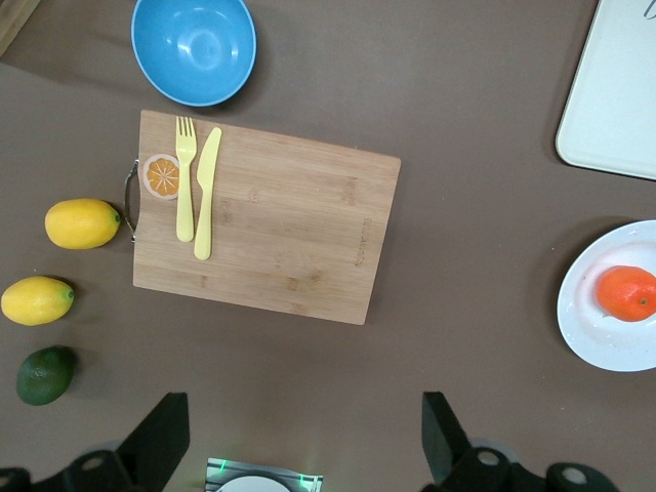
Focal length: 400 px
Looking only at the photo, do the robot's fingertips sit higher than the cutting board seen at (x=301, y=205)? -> no
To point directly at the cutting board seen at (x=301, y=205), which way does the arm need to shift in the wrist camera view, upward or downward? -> up
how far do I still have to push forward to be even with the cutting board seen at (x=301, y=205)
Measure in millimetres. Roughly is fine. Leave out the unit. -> 363
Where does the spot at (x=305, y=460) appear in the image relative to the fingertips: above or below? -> below
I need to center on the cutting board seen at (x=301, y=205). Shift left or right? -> left
